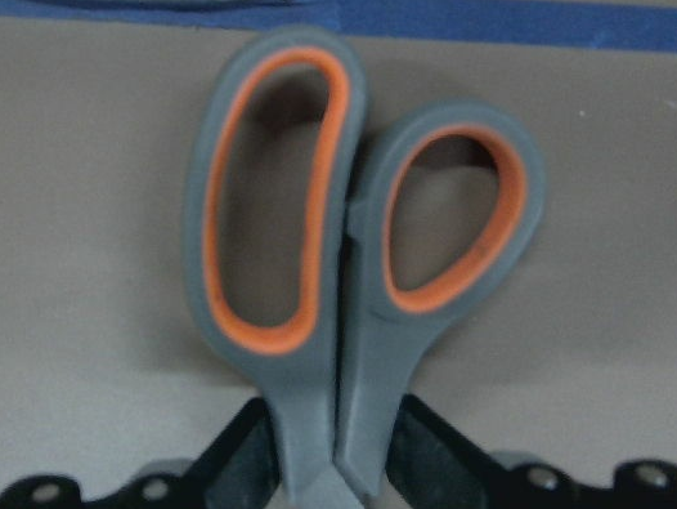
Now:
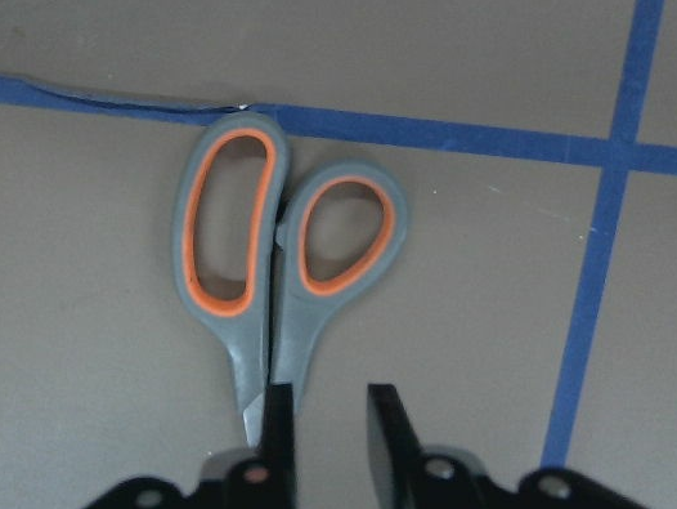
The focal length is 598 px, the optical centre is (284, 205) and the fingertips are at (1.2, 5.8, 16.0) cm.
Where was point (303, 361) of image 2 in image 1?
[389, 416]
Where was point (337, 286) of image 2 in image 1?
[441, 296]
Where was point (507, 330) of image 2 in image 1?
out of view
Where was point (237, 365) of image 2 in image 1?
[289, 428]
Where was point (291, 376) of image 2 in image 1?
[370, 442]
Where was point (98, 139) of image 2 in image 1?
[76, 60]
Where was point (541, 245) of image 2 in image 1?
out of view
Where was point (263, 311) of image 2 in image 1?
[328, 341]
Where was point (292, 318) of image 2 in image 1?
[373, 350]
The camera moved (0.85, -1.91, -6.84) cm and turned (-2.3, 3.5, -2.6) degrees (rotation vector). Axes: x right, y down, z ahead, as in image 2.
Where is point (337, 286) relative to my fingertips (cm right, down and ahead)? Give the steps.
In image 1: (441, 296)
Lens distortion: small
Corrected for the turn = (441, 296) rotated by (2.3, -3.5, 2.6) degrees = (398, 277)
Parallax in x = 398 − 337 = 61 px
Pixels from centre = 398 − 284 = 114 px
Depth = (focal length × move right − pixels from centre × move ahead) ÷ parallax = (598 × 0.85 − 114 × (-6.84)) ÷ 61 = (508.3 − (-779.76)) ÷ 61 = 1288.06 ÷ 61 = 21.1 cm
Right of the camera = (x − centre x) × depth ÷ focal length = (337 − 284) × 21.1 ÷ 598 = 1.9 cm
Down from the camera = (y − centre y) × depth ÷ focal length = (286 − 205) × 21.1 ÷ 598 = 2.9 cm
From the fingertips = (right, down, depth) − fingertips = (1.9, 2.9, 21.1) − (1.2, 5.8, 16.0) = (0.7, -2.9, 5.1) cm
Is that point where the fingertips would close? no
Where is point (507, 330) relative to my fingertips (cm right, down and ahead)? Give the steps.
In image 1: out of view, so can't triangulate
Depth ≈ 22.0 cm
Right of the camera = (x − centre x) × depth ÷ focal length = (507 − 284) × 22.0 ÷ 598 = 8.2 cm
Down from the camera = (y − centre y) × depth ÷ focal length = (330 − 205) × 22.0 ÷ 598 = 4.6 cm
From the fingertips = (right, down, depth) − fingertips = (8.2, 4.6, 22.0) − (1.2, 5.8, 16.0) = (7.0, -1.2, 6.0) cm
Is that point where the fingertips would close? no
